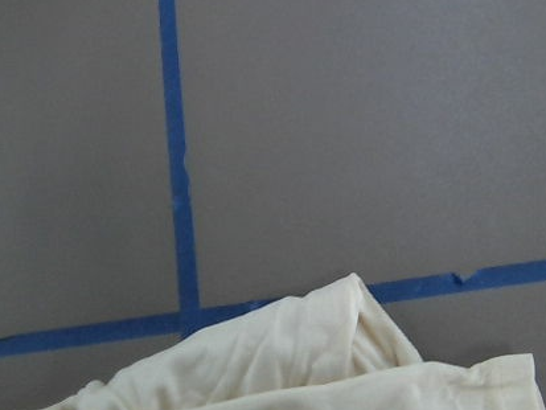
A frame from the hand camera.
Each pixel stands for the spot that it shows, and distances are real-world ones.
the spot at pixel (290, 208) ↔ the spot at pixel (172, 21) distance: 0.139 metres
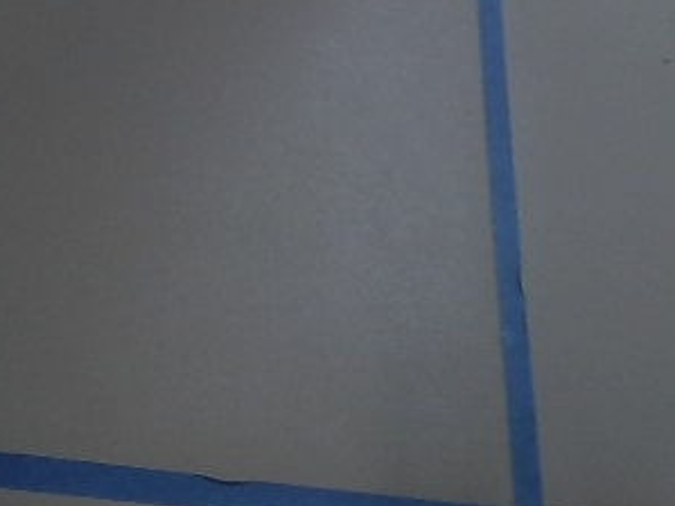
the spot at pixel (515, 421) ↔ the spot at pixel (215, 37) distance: 0.161 metres
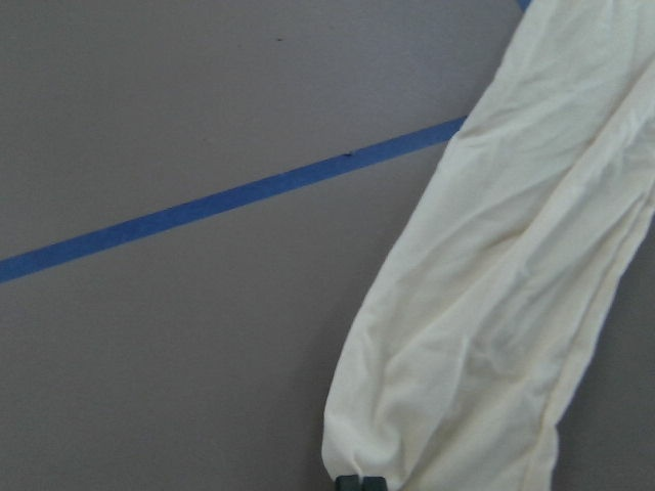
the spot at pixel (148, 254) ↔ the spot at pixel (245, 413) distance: 0.078 metres
